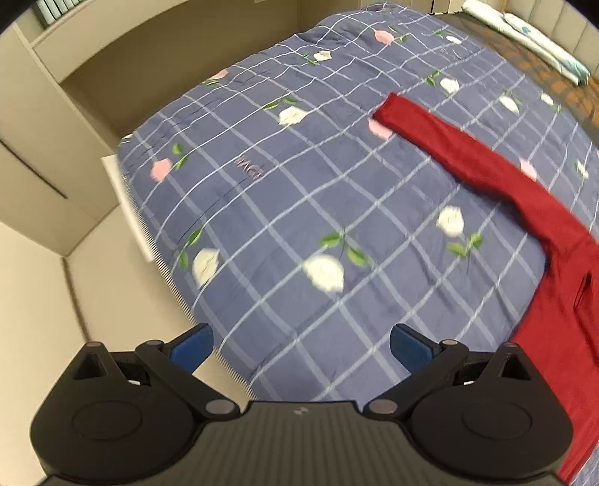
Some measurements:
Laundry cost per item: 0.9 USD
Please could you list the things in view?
In view are a red garment, a blue checked bed cover with flowers, pale furniture, some folded fabric and a black gripper with blue pads.
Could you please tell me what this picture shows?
A red long-sleeved garment lies on a bed with a blue checked, floral cover, seen from above a black two-fingered gripper.
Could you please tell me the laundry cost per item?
The laundry cost is 0.9 USD per item.
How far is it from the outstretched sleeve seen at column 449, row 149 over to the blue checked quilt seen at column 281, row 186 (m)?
It's about 0.293 meters.
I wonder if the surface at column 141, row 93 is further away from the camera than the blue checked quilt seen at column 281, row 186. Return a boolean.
True
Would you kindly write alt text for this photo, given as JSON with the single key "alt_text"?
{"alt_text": "A red garment with one sleeve stretched out on a blue checked, floral bed cover, with a black robot gripper in the foreground"}
